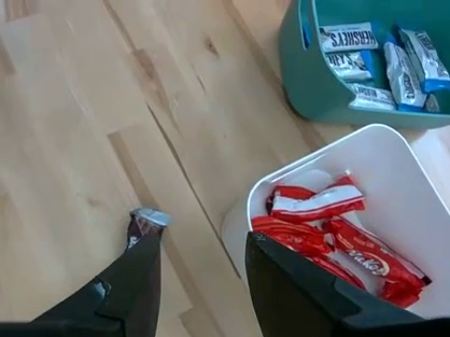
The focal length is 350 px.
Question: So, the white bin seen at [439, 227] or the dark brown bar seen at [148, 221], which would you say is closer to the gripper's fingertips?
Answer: the dark brown bar

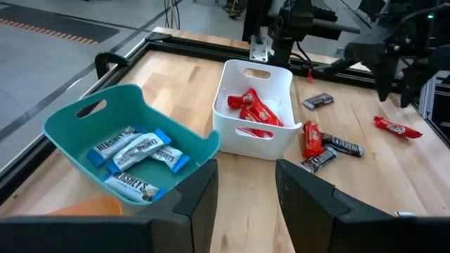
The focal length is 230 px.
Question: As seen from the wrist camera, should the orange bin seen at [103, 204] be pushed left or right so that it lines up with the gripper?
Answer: right

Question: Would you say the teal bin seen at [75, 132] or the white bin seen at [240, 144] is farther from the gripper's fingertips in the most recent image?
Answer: the teal bin

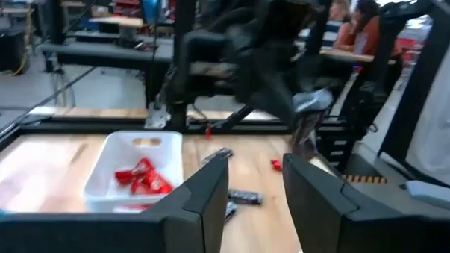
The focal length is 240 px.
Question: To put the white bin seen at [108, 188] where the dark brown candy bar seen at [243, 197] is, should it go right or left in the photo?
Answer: right

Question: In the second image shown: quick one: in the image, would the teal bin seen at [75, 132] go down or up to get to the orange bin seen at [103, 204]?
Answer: down

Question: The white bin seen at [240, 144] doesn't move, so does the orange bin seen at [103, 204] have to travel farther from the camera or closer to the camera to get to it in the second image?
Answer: farther

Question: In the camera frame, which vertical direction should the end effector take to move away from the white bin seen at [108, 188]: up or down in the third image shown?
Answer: up

